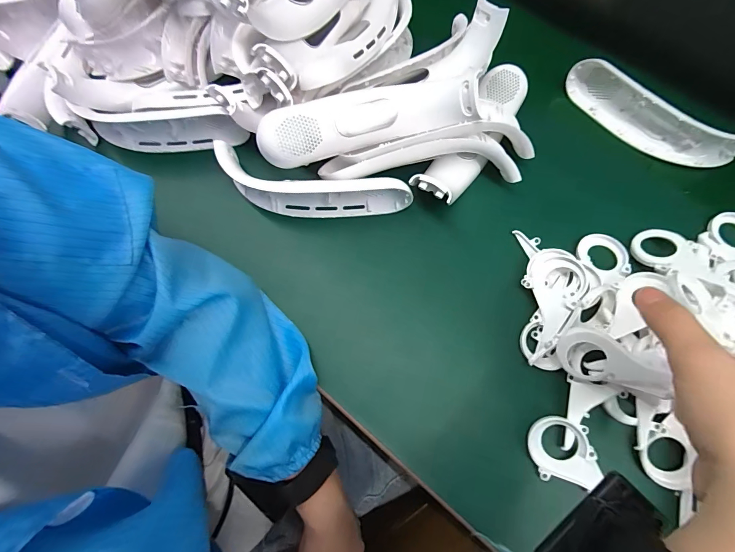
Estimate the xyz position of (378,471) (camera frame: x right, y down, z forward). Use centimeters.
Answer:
(1.5, 25.3, 48.1)

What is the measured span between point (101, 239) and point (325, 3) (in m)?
0.302

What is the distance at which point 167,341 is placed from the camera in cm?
27.2

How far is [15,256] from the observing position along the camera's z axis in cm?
19.3

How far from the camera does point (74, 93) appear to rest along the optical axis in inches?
14.67

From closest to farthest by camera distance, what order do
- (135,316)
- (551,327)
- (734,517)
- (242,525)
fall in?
1. (734,517)
2. (135,316)
3. (551,327)
4. (242,525)

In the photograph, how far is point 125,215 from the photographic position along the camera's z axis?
0.241 m

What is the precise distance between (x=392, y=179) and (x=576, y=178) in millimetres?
230

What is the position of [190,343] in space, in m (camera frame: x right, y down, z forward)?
(-0.130, 0.049, 0.273)

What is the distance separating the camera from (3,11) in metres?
0.393

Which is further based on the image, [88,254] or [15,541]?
[88,254]

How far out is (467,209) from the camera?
0.375m

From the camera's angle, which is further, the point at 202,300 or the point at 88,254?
the point at 202,300

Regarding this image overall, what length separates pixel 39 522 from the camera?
173 mm

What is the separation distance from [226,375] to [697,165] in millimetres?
525

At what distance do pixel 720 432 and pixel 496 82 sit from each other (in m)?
0.367

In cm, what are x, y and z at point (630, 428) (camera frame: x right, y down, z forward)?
(22.2, 12.8, 30.6)

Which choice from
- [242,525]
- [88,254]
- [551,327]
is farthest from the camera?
[242,525]

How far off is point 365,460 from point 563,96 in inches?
20.57

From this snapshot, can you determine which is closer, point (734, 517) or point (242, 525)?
point (734, 517)

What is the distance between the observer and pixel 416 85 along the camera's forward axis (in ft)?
1.118

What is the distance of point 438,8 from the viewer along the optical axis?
0.518m

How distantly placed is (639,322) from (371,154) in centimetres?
27.7
